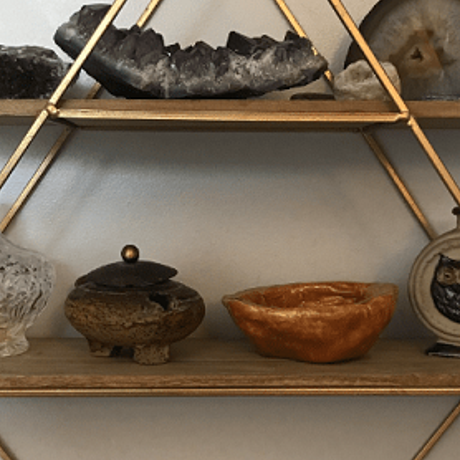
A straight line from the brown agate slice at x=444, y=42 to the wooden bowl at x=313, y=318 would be 27 centimeters long.
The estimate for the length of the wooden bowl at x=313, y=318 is 13 centimeters.
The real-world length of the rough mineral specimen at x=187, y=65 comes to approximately 21 centimeters.
